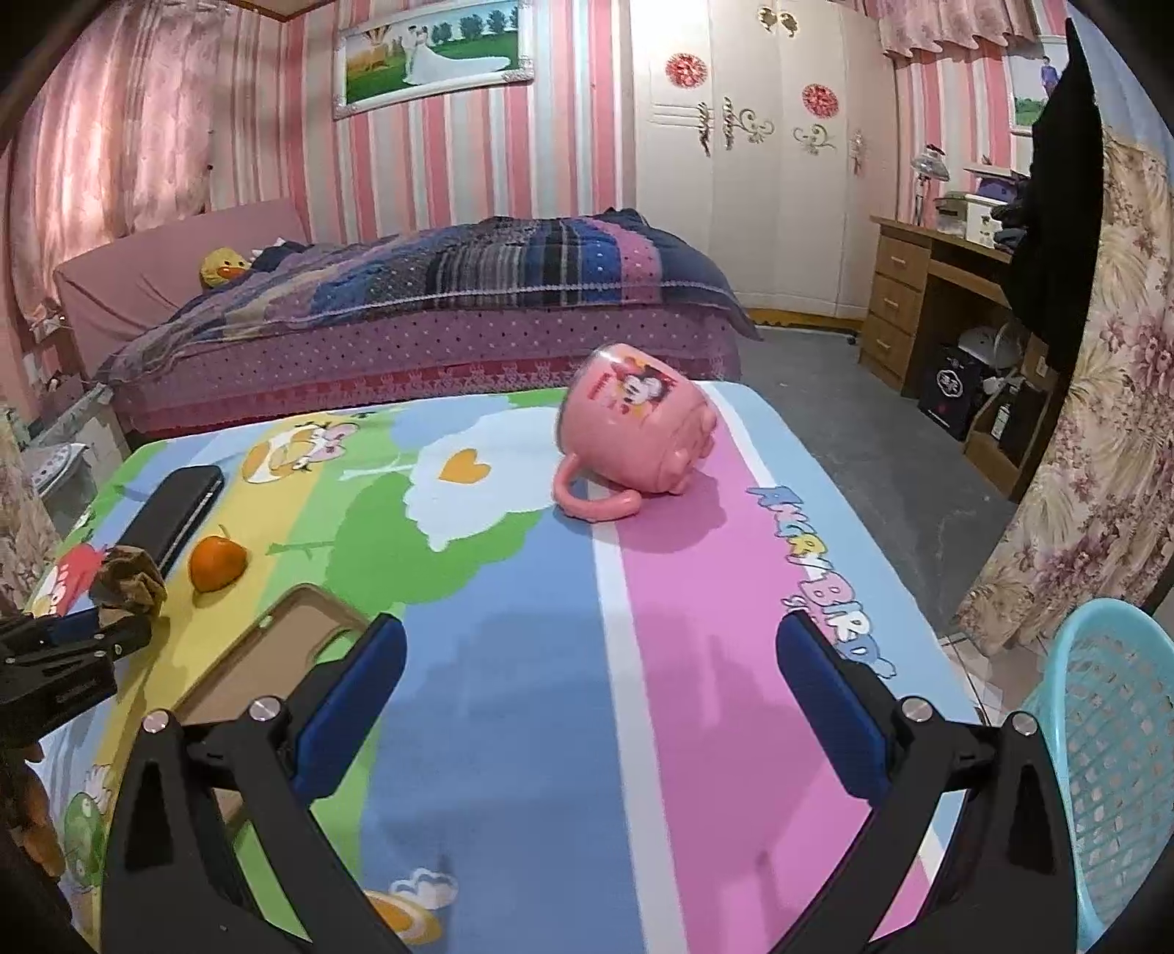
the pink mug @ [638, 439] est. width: 8cm.
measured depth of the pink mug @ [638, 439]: 23cm.
